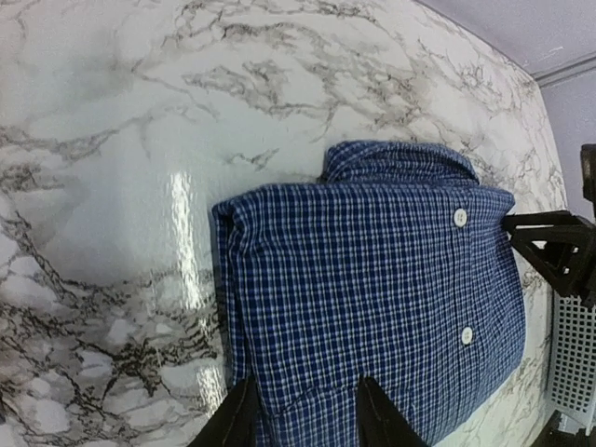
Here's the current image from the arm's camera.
> Judging by depth only, is the spot at pixel <130, 48> nearer to the viewer than the spot at pixel <447, 328>?
Yes.
> Determine whether the spot at pixel <510, 127> or the spot at pixel <504, 380> is closer to the camera. Answer in a sentence.
The spot at pixel <504, 380> is closer.
> Need to know if the spot at pixel <414, 176> is further from the camera than the spot at pixel <45, 185>.
Yes.
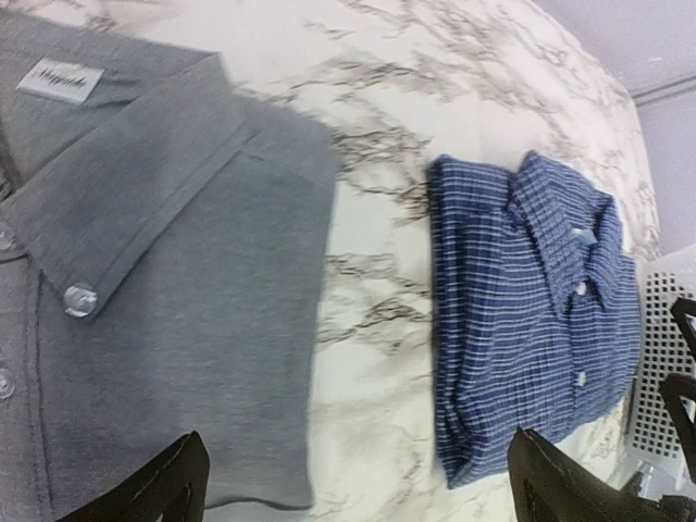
> Judging by depth only, is the spot at pixel <39, 311> nearer to the viewer than the spot at pixel <636, 209>?
Yes.
> Determine whether the spot at pixel <544, 365> or the spot at pixel <251, 29> is closer to the camera. Answer in a sentence.
The spot at pixel <251, 29> is closer.
> Need to know if the spot at pixel <238, 153> is further from the camera than the spot at pixel <572, 121>.
No.
